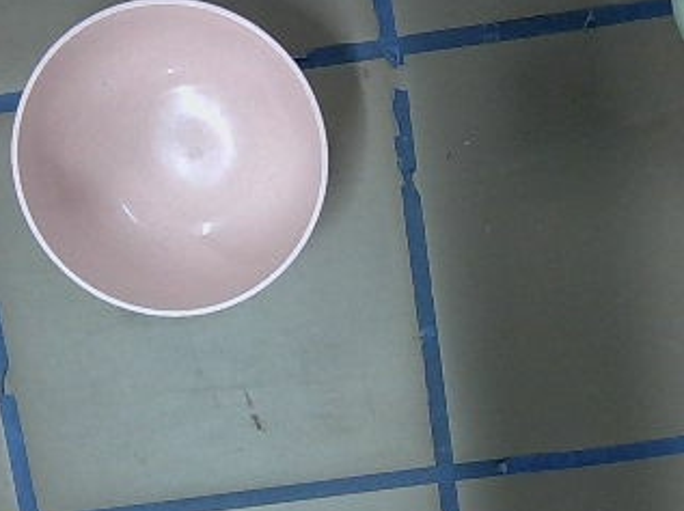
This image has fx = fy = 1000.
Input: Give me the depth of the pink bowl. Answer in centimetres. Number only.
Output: 52.7
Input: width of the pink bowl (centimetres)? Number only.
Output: 14.8
